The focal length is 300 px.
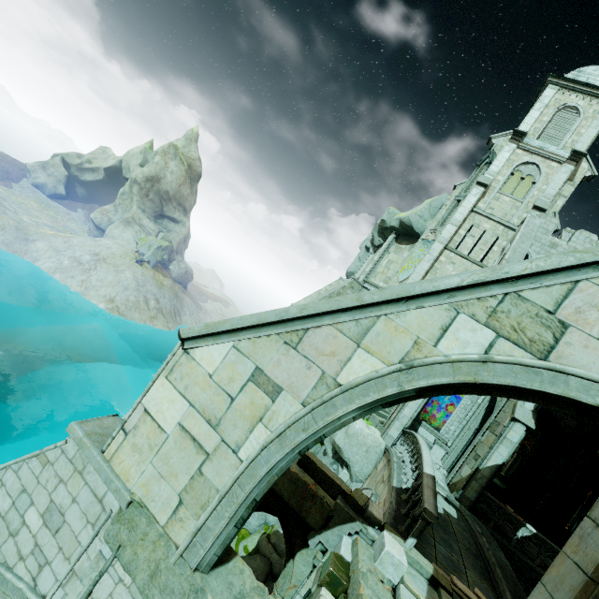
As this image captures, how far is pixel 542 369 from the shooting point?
129 inches

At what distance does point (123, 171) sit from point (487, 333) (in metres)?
73.4

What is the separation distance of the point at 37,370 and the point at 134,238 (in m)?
30.4

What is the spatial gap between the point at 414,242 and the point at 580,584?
29008 mm

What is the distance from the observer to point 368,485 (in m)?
14.1

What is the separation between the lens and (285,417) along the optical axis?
3.95 metres

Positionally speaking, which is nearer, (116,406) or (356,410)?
(356,410)

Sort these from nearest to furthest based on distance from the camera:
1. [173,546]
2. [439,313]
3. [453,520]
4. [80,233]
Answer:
[439,313] < [173,546] < [453,520] < [80,233]

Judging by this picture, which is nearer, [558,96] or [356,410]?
[356,410]

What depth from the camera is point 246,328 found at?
4.30 metres

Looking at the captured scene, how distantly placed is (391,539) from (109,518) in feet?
19.1

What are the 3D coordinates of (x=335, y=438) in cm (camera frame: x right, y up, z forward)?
(193, -744, 1603)

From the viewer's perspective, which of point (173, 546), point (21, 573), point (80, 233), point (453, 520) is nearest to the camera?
point (173, 546)

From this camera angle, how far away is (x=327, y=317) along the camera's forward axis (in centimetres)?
405

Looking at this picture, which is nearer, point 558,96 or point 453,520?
point 453,520

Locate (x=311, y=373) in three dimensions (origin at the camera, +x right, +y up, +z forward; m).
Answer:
(0.16, -0.99, 3.98)

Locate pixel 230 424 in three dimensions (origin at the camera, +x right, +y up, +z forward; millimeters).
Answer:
(-951, -1727, 4141)

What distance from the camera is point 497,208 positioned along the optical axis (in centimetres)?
2230

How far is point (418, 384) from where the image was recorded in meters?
3.59

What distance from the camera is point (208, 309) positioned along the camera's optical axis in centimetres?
7519

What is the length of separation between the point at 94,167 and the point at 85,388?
188 ft

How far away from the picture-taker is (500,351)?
3438 millimetres

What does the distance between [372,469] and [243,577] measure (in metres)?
13.0
